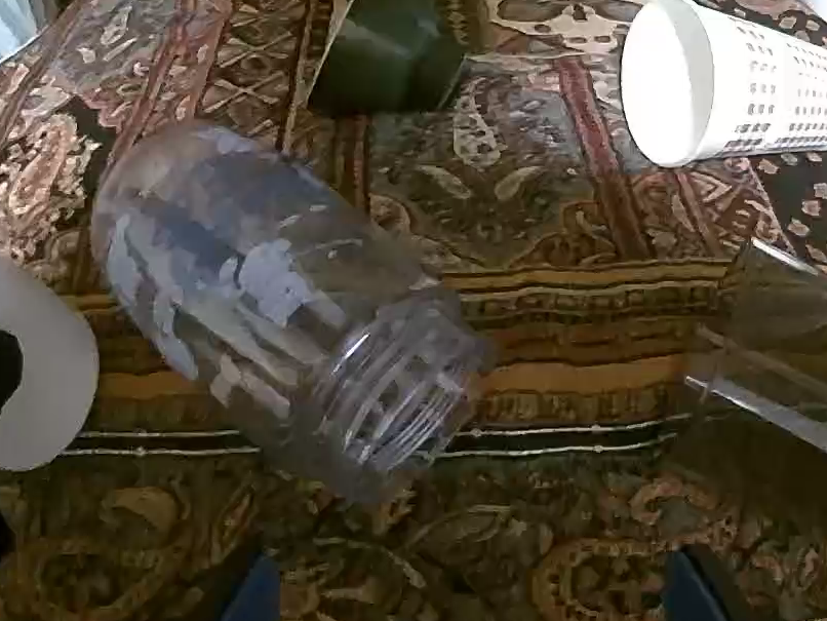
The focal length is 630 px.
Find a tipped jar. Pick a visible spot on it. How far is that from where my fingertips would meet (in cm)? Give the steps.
Where the fingertips would meet: at (473, 560), depth ≈ 12.9 cm
Tipped jar: at (280, 309), depth ≈ 13.8 cm
Forward = object depth − fingertip depth = 13.8 − 12.9 = 0.9 cm
Right of the fingertips ≈ -4.3 cm
Down from the fingertips ≈ -5.4 cm
Distance = √(forward² + right² + down²) = √(0.9² + (-4.3)² + (-5.4)²) = 7.0 cm
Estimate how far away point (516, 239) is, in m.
0.229
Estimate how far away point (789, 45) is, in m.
0.207
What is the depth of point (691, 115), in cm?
21.5
